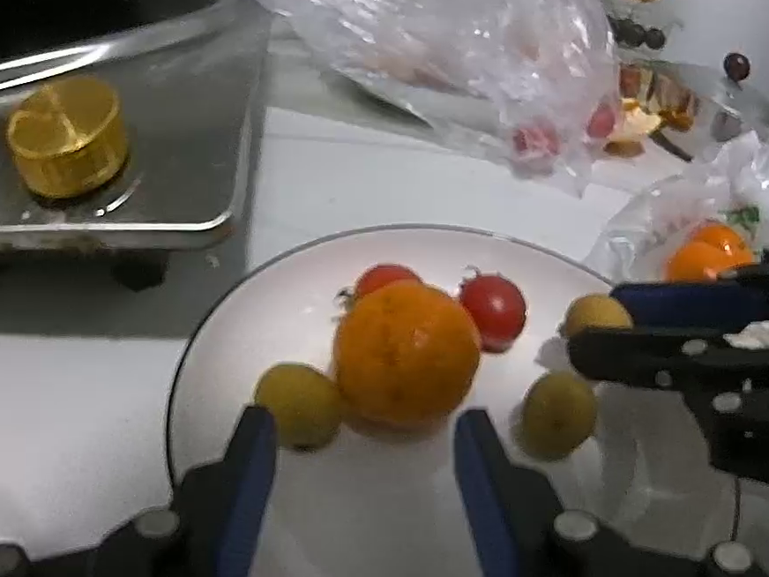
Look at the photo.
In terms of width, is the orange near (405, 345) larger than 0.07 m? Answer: no
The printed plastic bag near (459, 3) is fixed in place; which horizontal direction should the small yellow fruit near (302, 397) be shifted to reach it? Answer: right
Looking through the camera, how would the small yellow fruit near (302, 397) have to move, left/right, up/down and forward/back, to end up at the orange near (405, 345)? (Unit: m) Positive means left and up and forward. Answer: -0.029, 0.015, -0.004
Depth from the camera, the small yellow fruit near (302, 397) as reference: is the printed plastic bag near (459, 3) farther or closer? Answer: farther
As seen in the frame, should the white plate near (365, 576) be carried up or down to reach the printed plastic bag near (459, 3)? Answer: up
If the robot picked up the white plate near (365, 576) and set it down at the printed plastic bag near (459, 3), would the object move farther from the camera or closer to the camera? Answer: farther
